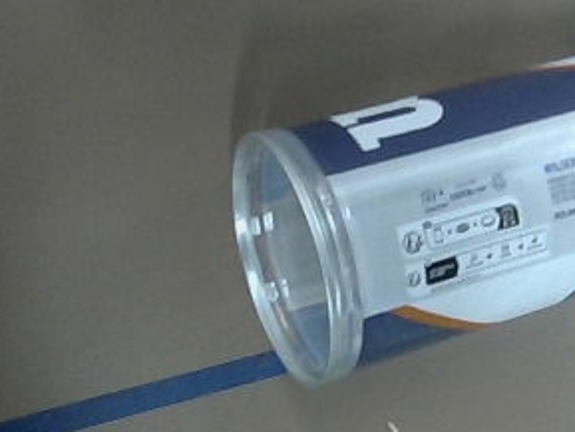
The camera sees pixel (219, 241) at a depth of 30.6 centimetres.
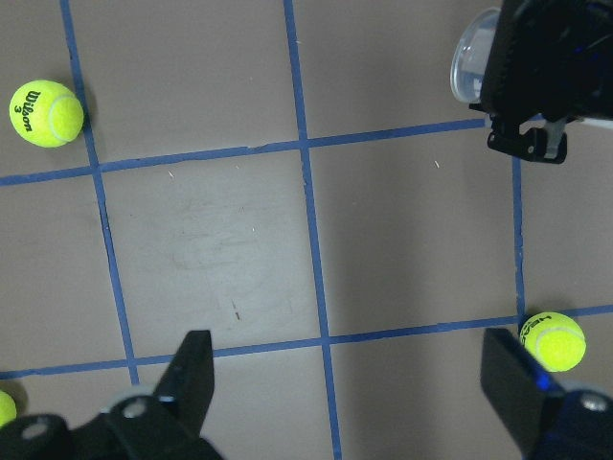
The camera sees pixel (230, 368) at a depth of 55.4 centimetres.
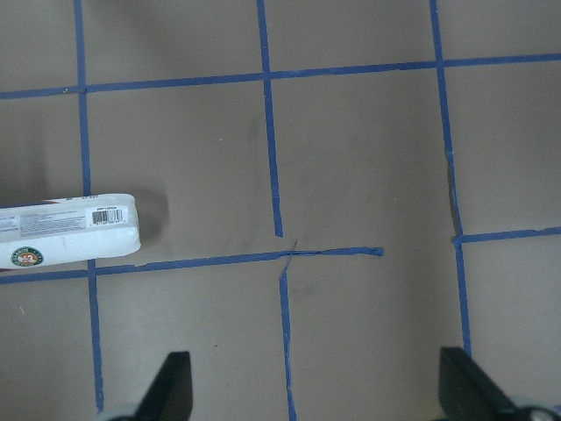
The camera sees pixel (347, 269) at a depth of 53.6 centimetres.
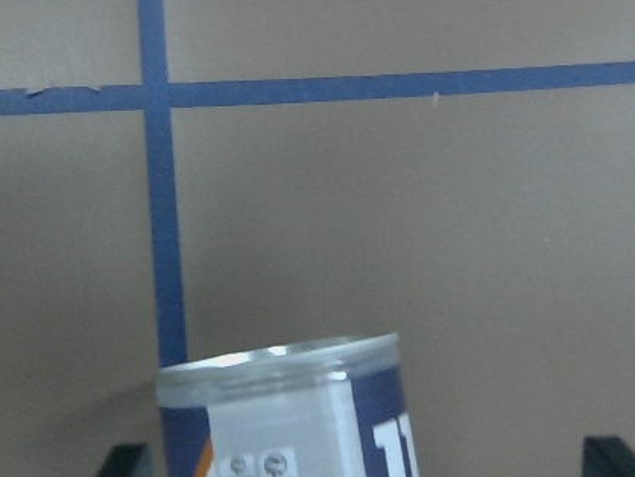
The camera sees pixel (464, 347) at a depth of 26.9 centimetres.
